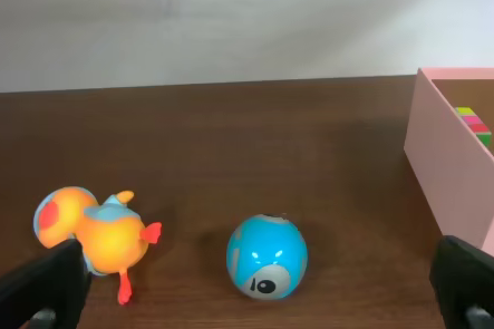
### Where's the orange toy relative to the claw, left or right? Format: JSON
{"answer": "left"}

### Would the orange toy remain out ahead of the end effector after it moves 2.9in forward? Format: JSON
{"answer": true}

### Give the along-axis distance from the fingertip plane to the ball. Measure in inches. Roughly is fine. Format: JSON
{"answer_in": 4}

